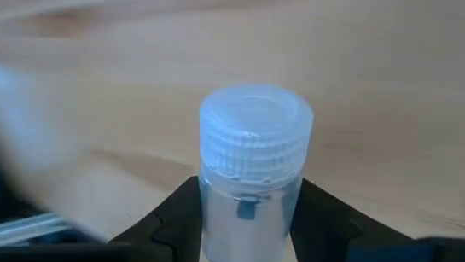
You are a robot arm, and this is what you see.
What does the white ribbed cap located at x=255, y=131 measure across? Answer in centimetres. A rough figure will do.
around 3 centimeters
